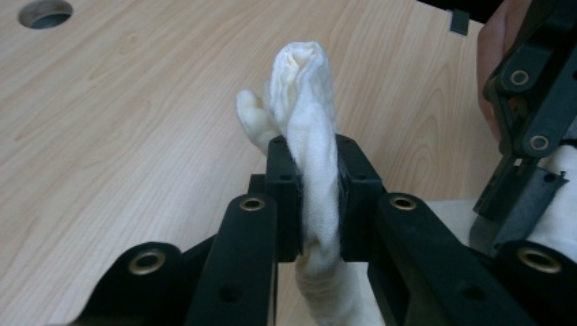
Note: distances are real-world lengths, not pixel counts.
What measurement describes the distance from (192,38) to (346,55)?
0.527 ft

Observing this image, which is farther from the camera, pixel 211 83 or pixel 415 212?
pixel 211 83

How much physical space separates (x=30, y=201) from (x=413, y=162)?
0.294m

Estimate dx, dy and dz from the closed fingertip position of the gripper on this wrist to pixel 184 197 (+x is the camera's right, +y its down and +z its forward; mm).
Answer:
(-87, 24, 107)

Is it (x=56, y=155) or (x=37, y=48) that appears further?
(x=37, y=48)

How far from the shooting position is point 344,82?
29.2cm

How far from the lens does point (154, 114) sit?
25.3cm

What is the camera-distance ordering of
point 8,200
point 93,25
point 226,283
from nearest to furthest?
point 226,283
point 8,200
point 93,25

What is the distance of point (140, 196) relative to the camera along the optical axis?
0.216 meters

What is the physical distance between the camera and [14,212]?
203 mm

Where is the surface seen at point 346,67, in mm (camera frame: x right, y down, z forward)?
(59, -99, 303)

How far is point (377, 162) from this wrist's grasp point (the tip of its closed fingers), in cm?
15.2

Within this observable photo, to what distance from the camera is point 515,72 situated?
0.099m

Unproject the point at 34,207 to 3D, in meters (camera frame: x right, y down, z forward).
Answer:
(-0.179, 0.031, 0.206)

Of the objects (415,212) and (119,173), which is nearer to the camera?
(415,212)

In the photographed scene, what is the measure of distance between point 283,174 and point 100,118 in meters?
0.228

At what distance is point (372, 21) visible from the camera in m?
0.345

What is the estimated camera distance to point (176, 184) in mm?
224

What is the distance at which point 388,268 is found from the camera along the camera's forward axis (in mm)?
72

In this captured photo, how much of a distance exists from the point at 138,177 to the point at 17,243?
0.083 meters

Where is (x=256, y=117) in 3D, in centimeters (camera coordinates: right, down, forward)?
(-1.4, -2.0, 13.0)

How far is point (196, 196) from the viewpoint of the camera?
8.67 inches

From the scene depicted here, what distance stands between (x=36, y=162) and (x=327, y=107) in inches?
9.25

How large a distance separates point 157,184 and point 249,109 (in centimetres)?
12.6

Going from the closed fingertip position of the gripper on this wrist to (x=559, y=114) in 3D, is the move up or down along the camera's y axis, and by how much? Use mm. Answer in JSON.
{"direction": "up", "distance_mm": 17}

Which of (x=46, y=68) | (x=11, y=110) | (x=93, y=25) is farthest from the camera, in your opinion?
(x=93, y=25)

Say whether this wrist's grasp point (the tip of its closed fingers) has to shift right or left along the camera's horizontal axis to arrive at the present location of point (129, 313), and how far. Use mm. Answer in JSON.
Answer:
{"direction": "left", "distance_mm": 36}
